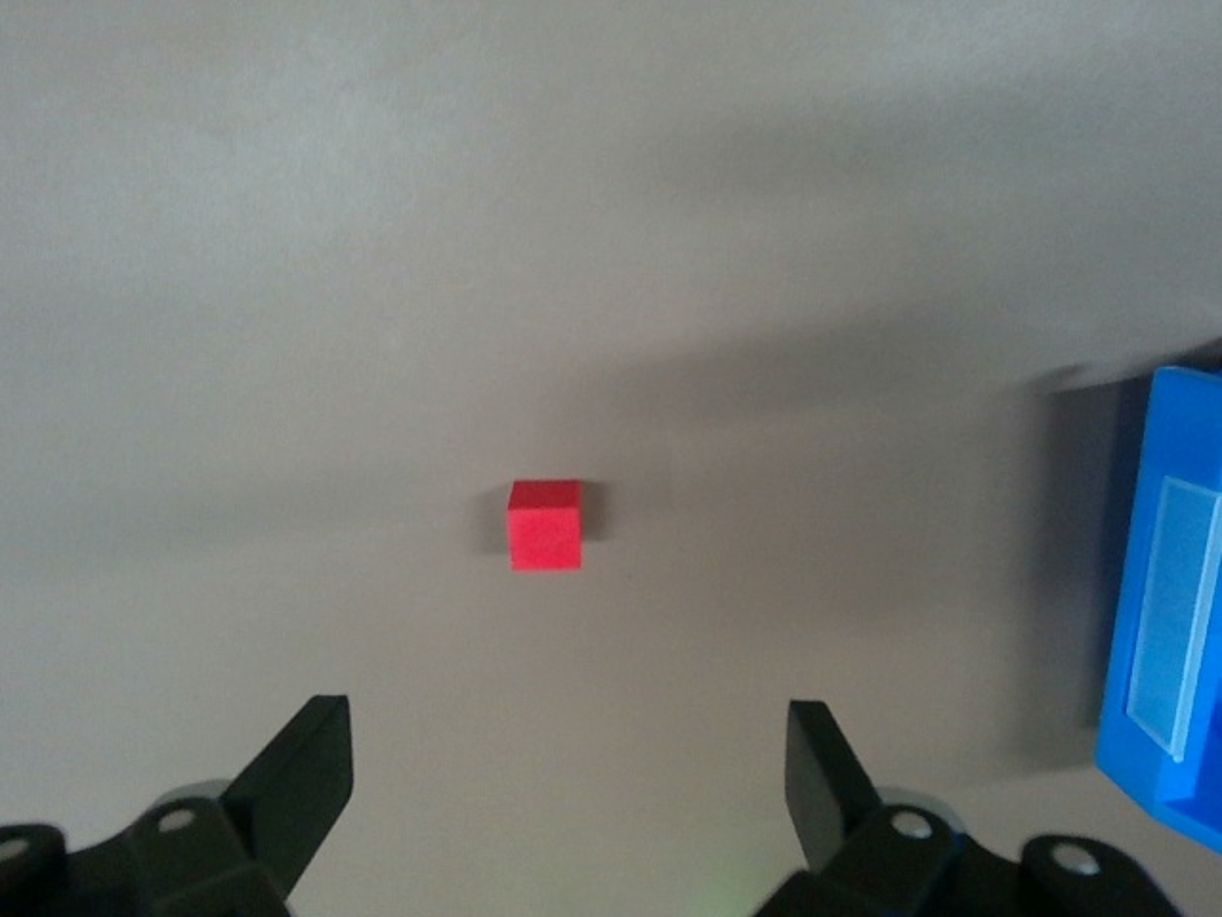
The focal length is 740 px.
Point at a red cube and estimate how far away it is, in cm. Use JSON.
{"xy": [545, 526], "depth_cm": 35.0}
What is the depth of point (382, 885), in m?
0.486
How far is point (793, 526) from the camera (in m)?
0.389
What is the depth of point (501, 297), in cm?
34.0
